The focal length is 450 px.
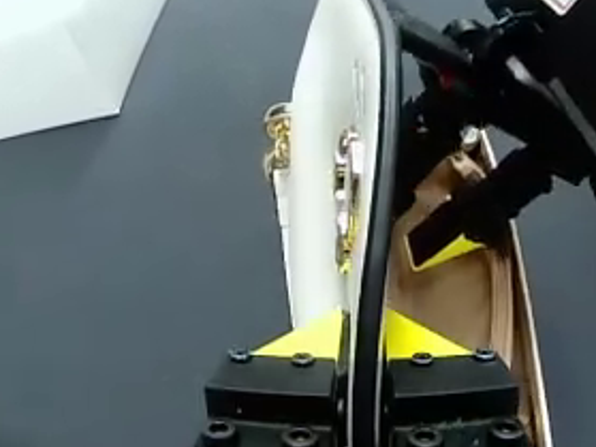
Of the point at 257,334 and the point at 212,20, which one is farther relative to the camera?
the point at 212,20

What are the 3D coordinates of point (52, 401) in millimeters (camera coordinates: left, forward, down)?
(218, 336, 162)

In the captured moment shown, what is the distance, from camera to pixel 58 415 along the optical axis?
1.074 ft

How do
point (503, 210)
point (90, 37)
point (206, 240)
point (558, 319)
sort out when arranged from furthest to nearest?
point (90, 37), point (206, 240), point (558, 319), point (503, 210)

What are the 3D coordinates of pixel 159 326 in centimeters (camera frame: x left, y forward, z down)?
(11.6, 35.8, 8.7)

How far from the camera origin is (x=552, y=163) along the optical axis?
16.0 cm

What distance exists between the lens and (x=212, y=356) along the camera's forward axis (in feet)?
1.105

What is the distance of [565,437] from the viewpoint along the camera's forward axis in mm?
249

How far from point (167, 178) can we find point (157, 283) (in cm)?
11.4

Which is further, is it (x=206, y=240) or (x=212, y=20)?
(x=212, y=20)

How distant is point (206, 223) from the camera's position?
403 millimetres

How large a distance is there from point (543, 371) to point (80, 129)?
1.807 feet

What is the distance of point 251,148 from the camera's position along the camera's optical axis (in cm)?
44.1

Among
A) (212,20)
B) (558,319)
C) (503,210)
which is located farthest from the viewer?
(212,20)

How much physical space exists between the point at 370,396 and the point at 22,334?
0.406 m

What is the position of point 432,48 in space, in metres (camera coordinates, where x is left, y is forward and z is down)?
(-0.042, 0.131, -0.055)

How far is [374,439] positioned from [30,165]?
549 mm

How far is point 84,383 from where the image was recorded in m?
0.340

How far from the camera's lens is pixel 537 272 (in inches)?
12.45

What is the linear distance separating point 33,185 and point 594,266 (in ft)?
1.926

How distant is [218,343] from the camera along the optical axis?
0.342 metres

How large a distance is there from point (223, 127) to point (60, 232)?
0.209 m

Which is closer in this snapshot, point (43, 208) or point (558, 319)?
point (558, 319)
